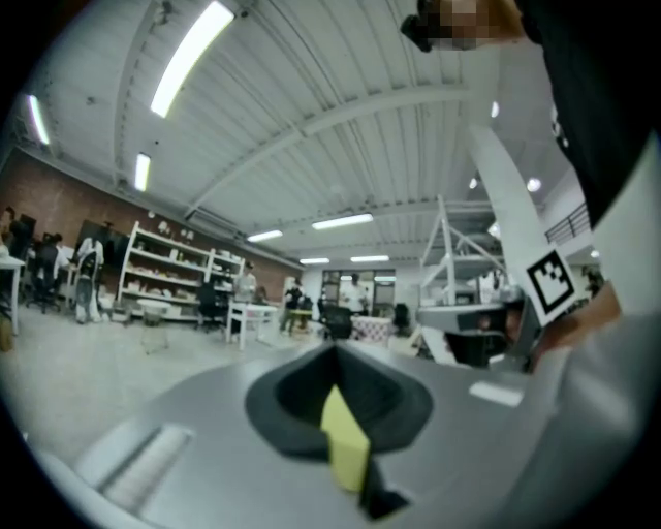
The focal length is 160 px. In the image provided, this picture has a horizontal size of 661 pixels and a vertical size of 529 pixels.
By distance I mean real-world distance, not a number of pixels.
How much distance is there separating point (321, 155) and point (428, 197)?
187.9 cm

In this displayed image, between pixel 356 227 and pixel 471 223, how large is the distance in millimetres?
2737

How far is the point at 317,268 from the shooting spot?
5.917 metres

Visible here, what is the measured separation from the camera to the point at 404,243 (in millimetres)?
4299

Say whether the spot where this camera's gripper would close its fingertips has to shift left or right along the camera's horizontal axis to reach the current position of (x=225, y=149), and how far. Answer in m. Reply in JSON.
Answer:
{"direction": "left", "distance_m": 1.473}

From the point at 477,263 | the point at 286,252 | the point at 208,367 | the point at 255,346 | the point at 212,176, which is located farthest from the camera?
the point at 286,252

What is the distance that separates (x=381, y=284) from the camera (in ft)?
16.904

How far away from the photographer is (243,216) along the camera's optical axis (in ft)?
11.442

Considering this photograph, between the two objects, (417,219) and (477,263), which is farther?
(417,219)

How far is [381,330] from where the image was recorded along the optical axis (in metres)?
2.376

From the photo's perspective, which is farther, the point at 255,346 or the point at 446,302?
the point at 255,346

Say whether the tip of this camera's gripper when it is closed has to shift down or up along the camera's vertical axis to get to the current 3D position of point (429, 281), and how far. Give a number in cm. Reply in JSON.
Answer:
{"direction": "down", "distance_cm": 16.6}

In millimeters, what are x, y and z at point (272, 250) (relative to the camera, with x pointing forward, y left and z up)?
(5534, 2233, 554)

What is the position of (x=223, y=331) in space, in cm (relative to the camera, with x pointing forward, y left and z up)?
(296.2, 246.9, -149.4)

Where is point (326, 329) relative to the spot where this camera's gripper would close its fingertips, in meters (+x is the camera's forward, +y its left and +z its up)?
(2.012, 0.087, -0.854)

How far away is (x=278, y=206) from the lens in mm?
3026

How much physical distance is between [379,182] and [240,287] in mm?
3180

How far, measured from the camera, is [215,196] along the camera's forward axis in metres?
2.651

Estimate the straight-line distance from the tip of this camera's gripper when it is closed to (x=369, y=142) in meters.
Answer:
2.118

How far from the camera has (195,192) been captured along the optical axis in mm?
2426

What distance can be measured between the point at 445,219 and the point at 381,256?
375.2cm

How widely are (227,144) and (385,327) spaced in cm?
354.7

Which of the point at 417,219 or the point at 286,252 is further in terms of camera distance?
the point at 286,252

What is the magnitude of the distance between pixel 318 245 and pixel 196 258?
365.5cm

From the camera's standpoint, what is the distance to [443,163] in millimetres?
1580

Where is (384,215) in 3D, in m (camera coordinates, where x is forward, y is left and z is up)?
(2.677, -0.950, 0.912)

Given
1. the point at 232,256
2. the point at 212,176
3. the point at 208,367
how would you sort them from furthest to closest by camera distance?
the point at 232,256
the point at 212,176
the point at 208,367
